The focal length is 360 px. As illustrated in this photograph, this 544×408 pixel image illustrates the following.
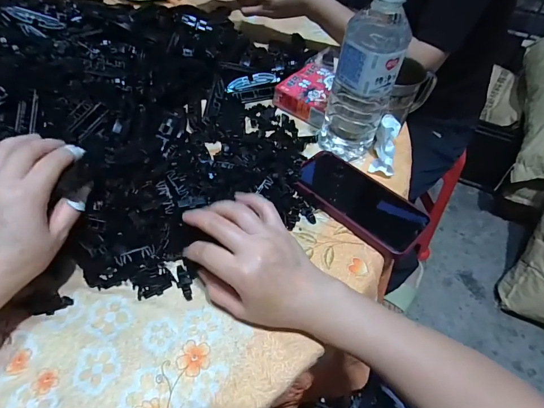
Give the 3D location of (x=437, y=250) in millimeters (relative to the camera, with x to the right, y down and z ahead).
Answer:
(625, 175, 1353)

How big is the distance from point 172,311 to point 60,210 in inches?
4.93

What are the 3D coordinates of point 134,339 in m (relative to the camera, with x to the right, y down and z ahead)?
(-0.114, 0.113, 0.304)

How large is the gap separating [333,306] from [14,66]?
0.423 m

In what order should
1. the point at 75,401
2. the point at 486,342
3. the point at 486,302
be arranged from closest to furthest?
the point at 75,401
the point at 486,342
the point at 486,302

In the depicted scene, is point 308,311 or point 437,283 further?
point 437,283

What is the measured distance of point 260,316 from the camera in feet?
0.964

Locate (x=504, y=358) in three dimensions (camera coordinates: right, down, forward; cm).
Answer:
(72.4, 47.9, 112.3)

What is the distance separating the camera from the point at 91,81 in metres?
0.446

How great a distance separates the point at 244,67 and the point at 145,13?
20.4 cm

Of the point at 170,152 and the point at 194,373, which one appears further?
the point at 170,152

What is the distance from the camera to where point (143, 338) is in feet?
1.001

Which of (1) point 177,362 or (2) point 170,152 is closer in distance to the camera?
(1) point 177,362

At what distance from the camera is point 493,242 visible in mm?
1441

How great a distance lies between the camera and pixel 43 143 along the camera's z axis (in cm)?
29.9

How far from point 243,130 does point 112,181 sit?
0.623ft

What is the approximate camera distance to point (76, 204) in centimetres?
30.0

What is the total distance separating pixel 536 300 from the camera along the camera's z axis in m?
1.156

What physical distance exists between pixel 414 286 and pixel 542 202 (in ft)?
2.160

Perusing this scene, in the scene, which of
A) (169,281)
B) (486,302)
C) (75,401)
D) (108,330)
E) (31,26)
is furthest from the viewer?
(486,302)

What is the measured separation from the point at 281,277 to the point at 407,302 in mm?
1031

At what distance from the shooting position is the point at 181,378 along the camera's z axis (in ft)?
0.942

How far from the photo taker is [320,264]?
0.365 meters
